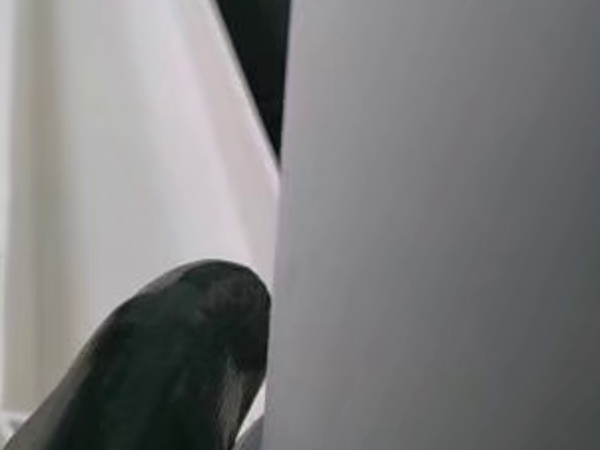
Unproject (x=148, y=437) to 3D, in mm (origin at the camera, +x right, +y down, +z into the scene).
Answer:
(-11, 16, 62)

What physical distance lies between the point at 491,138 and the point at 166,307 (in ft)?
0.127

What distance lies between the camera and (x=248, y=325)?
80mm

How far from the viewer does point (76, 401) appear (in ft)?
0.214

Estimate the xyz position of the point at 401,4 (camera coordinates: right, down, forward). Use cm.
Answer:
(0.6, -1.3, 4.8)

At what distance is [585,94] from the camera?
0.046 m

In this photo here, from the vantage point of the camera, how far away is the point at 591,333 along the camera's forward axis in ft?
0.171

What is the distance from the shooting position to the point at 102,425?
0.204 ft

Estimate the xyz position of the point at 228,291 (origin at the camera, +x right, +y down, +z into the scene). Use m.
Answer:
(-0.007, 0.007, 0.082)

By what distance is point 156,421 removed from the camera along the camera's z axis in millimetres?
63

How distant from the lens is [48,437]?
0.063 m

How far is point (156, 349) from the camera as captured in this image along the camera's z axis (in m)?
0.070

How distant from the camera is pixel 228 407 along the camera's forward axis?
0.071m
